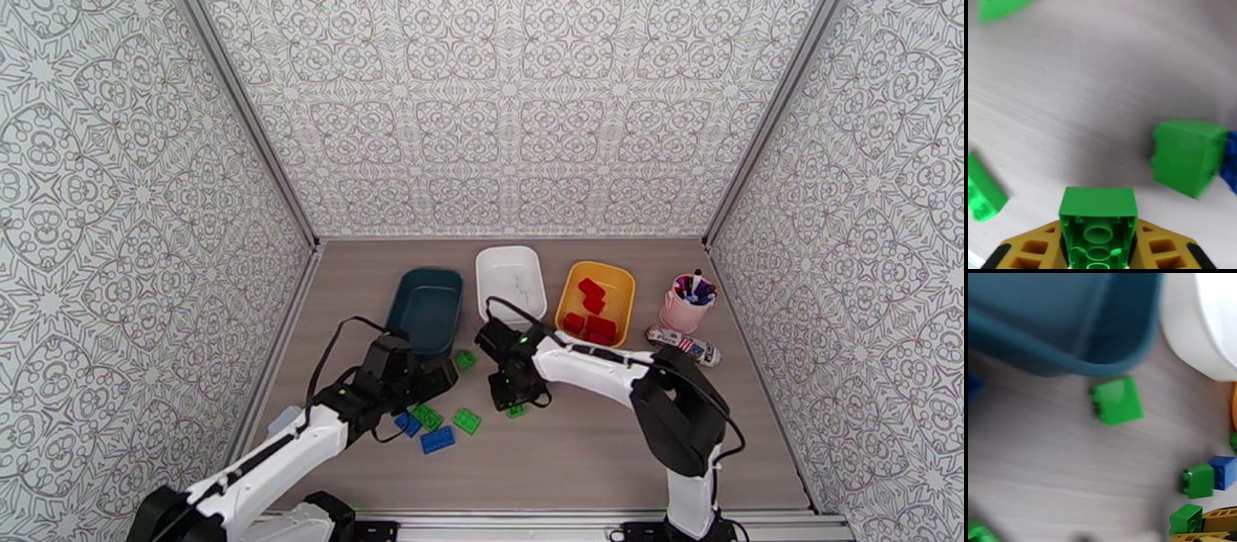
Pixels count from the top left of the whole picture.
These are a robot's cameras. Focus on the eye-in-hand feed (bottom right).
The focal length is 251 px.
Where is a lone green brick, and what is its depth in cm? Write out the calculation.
Pixel: (1117, 400)
Edge pixels: (1094, 408), (1139, 395)
Size in pixels = sqrt((1139 - 1094)^2 + (408 - 395)^2) = 47 px
True size ≈ 3.6 cm
Depth = focal length * true size / size in pixels = 251 * 3.6 / 47 = 19.2 cm
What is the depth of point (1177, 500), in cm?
25.1
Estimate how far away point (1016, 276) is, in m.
0.153
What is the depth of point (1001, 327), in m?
0.089
